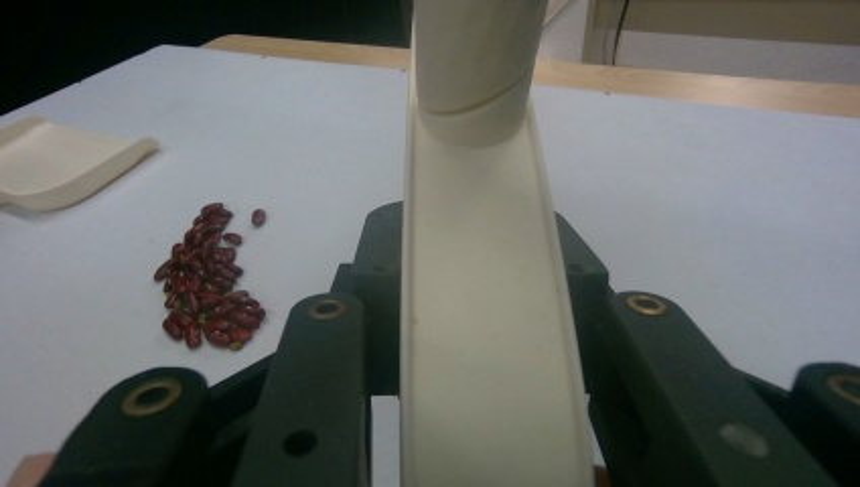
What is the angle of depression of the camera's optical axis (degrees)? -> 43
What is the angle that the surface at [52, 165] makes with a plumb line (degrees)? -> 89
